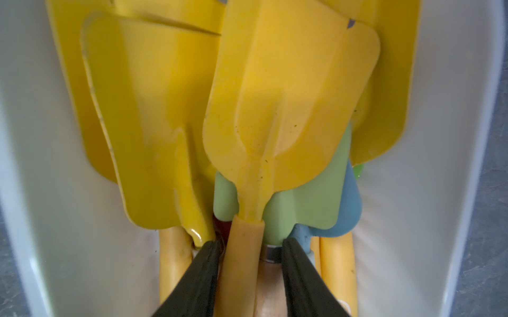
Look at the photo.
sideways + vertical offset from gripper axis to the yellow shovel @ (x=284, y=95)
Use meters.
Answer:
0.015 to the right, then 0.074 up
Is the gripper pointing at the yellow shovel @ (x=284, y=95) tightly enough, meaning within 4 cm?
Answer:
No.
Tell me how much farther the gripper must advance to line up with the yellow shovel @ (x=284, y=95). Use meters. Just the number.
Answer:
0.021
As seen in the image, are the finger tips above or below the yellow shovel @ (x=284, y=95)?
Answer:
Below.
